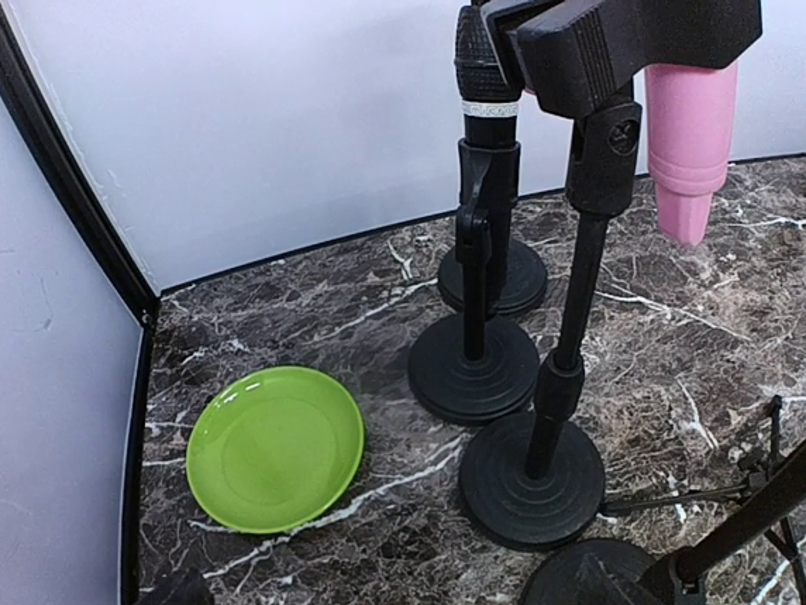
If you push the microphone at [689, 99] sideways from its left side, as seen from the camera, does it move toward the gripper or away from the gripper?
Away from the gripper
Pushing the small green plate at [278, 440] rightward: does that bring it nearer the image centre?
Yes
